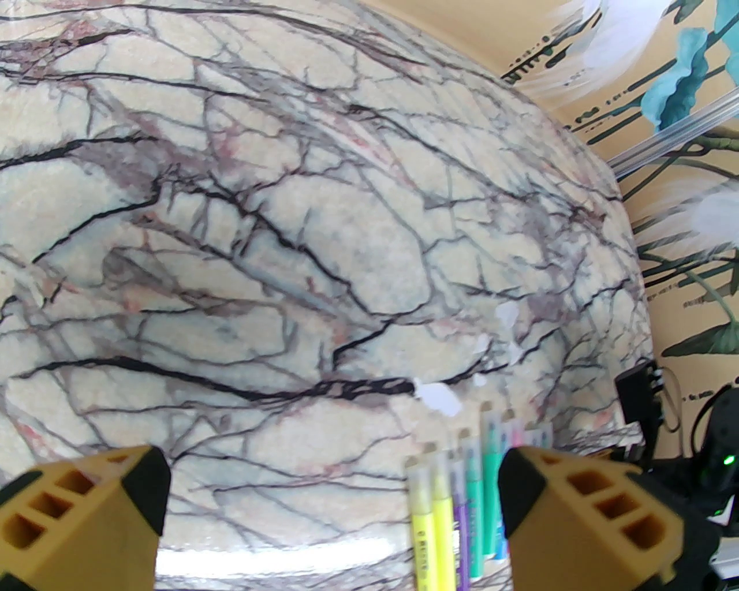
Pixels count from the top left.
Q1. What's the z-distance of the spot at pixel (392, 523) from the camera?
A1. 219 millimeters.

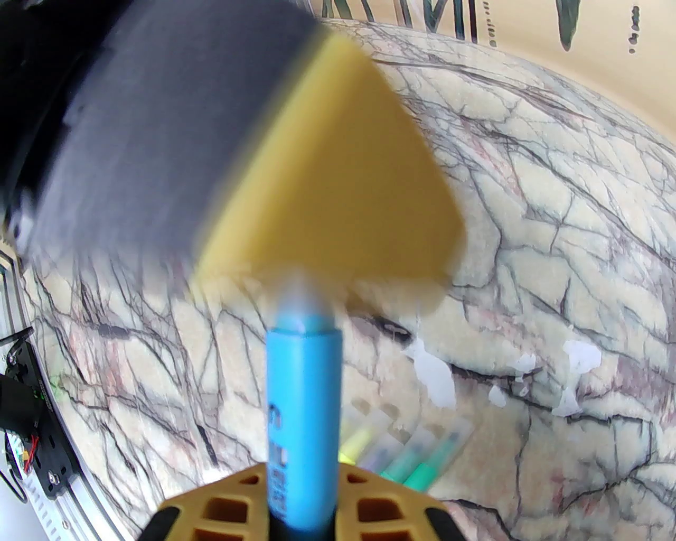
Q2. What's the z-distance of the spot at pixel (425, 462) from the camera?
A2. 178 millimeters.

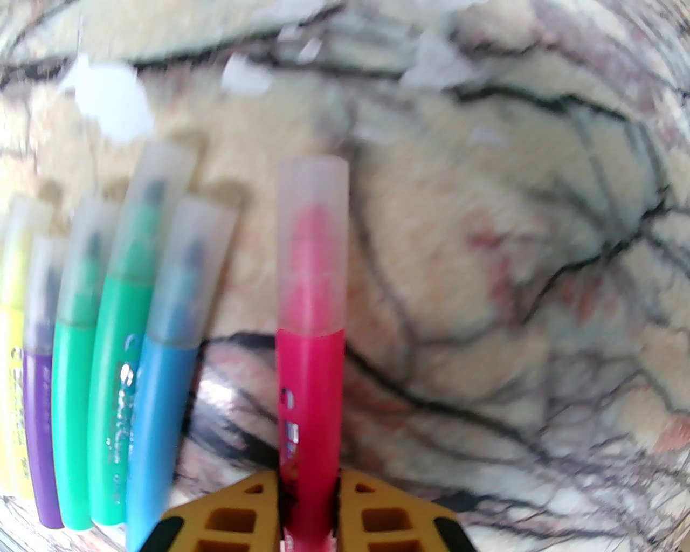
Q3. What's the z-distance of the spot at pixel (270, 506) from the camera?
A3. 67 millimeters.

